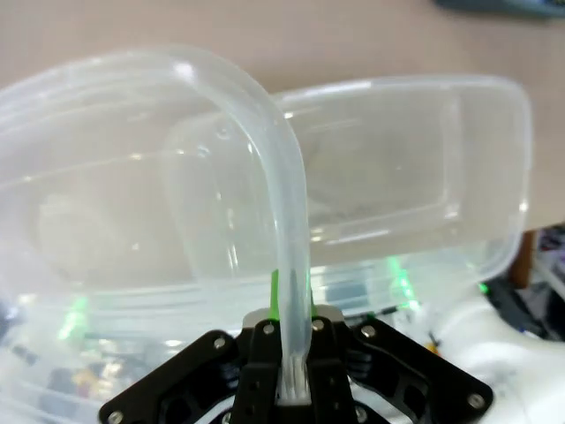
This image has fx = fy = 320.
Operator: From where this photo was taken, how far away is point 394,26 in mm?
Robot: approx. 276 mm
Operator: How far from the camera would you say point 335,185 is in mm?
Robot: approx. 350 mm
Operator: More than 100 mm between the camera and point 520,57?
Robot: yes
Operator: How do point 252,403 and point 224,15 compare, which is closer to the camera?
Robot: point 252,403
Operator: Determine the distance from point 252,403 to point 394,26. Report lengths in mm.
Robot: approx. 341 mm
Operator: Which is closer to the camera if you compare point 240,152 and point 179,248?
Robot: point 240,152
